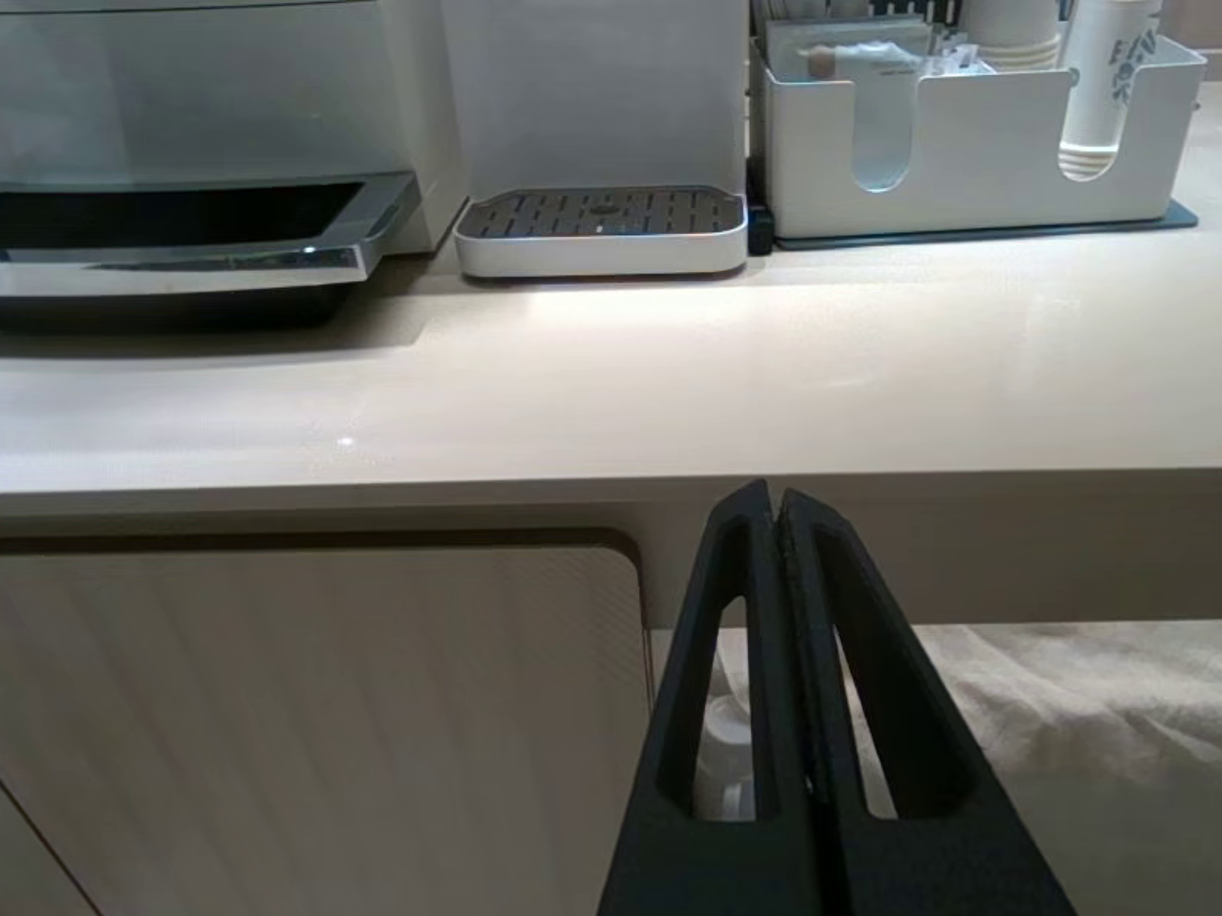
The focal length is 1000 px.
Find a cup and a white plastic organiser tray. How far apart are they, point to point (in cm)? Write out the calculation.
Cup: at (1098, 74), depth ≈ 63.2 cm
White plastic organiser tray: at (984, 181), depth ≈ 65.8 cm
Difference across the image ≈ 8.9 cm
Depth difference = 65.8 − 63.2 = 2.6 cm
Distance = √(difference across the image² + depth difference²) = √(8.9² + 2.6²) = 9.3 cm
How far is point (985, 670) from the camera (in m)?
0.790
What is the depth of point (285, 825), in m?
0.628
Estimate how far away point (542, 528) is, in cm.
49.0
